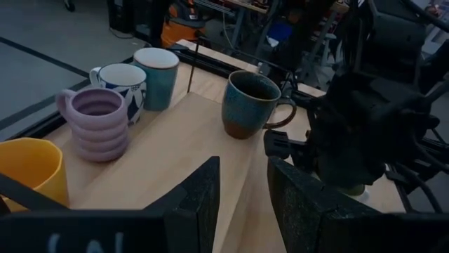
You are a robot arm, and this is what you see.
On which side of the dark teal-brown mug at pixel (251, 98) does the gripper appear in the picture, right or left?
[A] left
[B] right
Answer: [A] left
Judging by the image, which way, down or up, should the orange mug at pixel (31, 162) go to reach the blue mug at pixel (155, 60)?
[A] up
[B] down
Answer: [A] up
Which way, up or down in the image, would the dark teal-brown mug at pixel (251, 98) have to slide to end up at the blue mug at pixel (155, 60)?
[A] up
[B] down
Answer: [A] up
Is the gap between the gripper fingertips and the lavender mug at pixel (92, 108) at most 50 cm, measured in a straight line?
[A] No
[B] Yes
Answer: [B] Yes
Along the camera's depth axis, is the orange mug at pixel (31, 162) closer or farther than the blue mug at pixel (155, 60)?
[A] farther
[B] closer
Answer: [B] closer
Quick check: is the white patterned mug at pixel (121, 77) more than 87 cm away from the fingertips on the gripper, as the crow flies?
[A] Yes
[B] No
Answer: [B] No
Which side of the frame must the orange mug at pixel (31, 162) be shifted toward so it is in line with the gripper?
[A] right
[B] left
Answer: [A] right
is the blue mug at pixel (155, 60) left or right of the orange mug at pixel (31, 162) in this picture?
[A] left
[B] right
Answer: [B] right
